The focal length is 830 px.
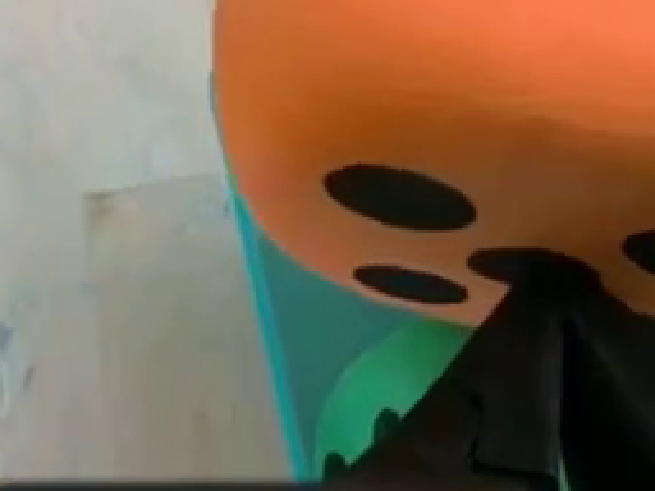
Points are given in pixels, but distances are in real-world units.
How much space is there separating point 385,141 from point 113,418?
0.505ft

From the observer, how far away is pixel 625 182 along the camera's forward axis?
3.44 inches

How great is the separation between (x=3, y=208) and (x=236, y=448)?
0.095m

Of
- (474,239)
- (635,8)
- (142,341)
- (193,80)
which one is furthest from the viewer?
(193,80)

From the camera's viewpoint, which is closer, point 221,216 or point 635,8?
point 635,8

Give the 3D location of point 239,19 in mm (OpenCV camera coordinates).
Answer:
(-10, -27, 98)

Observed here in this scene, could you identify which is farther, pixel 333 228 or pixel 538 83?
pixel 333 228

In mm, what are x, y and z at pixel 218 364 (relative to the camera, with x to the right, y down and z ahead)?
(-28, 31, 232)

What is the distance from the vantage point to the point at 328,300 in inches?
9.40

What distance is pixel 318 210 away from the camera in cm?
10.9

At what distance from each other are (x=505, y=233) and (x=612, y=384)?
3.2 centimetres

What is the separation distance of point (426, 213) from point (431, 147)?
0.013m

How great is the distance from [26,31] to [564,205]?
0.751ft

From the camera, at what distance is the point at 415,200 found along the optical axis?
10.0cm

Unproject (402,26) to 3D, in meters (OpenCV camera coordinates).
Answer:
(0.008, -0.023, 0.085)

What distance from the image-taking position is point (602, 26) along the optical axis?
8.0cm

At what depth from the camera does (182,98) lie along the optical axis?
0.268 metres

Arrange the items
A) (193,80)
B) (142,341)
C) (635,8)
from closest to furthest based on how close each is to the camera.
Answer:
(635,8) < (142,341) < (193,80)

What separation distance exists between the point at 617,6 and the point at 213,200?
0.604 ft

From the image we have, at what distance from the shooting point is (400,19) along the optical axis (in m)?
0.085

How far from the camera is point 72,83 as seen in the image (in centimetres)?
26.8

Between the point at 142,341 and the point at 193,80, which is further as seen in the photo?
the point at 193,80

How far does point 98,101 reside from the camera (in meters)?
0.266
